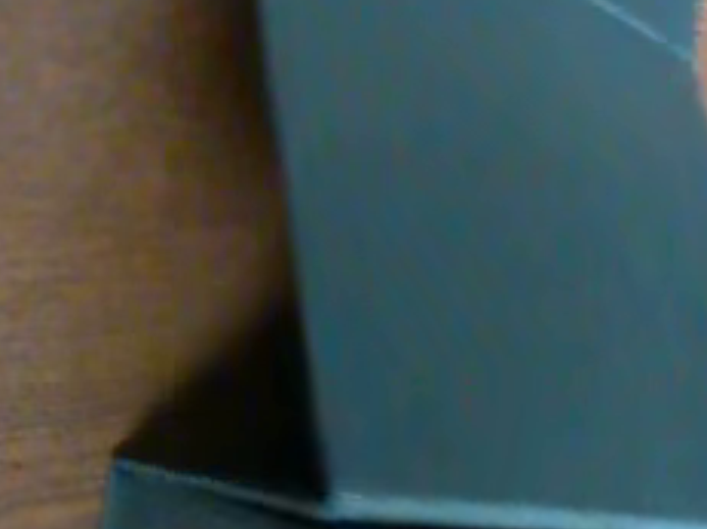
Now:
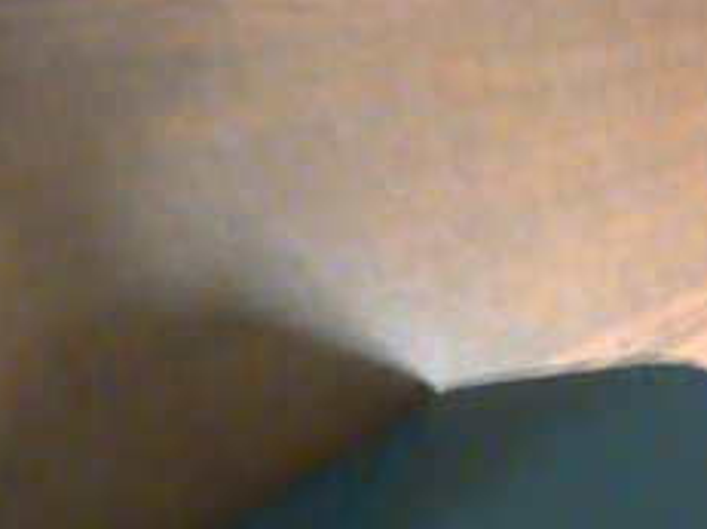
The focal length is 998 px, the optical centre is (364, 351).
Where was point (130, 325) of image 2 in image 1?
hidden
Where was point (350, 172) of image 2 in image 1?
hidden
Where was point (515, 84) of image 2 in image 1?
out of view
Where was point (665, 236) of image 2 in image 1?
out of view
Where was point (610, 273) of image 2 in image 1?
out of view
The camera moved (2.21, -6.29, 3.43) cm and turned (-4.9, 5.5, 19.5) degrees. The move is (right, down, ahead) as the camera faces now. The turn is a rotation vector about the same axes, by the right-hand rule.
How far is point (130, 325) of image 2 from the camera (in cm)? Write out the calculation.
In image 1: hidden, so can't triangulate
Estimated depth ≈ 24.3 cm
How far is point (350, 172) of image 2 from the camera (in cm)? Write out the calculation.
In image 1: hidden, so can't triangulate
Estimated depth ≈ 30.1 cm
